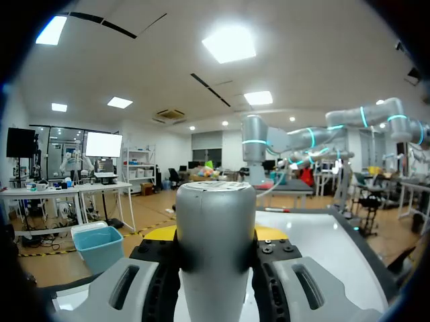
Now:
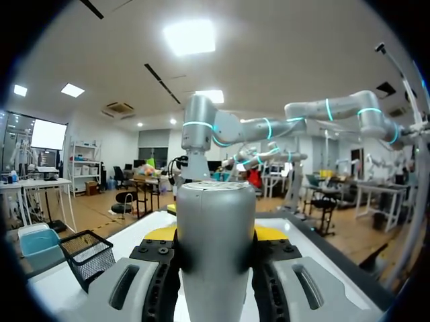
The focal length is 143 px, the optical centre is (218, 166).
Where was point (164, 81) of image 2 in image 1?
[212, 87]
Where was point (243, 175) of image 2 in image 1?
[296, 173]
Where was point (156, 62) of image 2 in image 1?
[202, 71]
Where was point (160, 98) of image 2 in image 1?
[210, 103]
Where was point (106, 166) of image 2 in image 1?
[161, 169]
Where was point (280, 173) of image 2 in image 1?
[331, 170]
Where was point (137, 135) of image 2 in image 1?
[190, 138]
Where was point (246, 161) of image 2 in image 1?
[299, 161]
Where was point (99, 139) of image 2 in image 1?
[153, 144]
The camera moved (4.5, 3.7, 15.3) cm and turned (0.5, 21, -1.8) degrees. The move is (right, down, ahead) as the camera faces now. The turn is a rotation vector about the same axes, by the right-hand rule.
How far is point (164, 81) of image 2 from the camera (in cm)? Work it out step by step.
In image 1: (212, 87)
Lens distortion: too large to triangulate
Depth ≈ 233.0 cm
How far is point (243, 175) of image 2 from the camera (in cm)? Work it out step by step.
In image 1: (296, 173)
Lens distortion: too large to triangulate
Depth ≈ 442.1 cm
